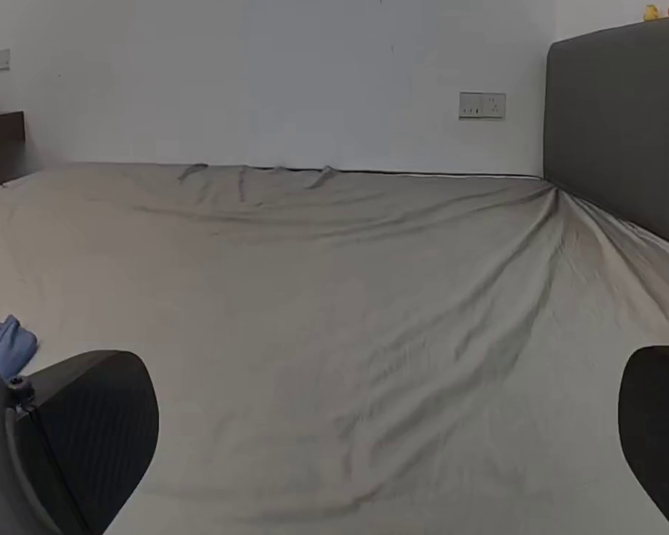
[request] Out of the spot at pixel (182, 21) and the spot at pixel (159, 215), which is closer in?
[reply] the spot at pixel (159, 215)
[request] Out of the spot at pixel (606, 305) and the spot at pixel (432, 2), which is closer in?
[reply] the spot at pixel (606, 305)
[request] Out of the spot at pixel (191, 215) and the spot at pixel (425, 380), which is closer in?
[reply] the spot at pixel (425, 380)
[request] Not the pixel distance, the real one: how far is the spot at pixel (159, 215) from the spot at pixel (606, 305)?
[reply] about 95.3 cm
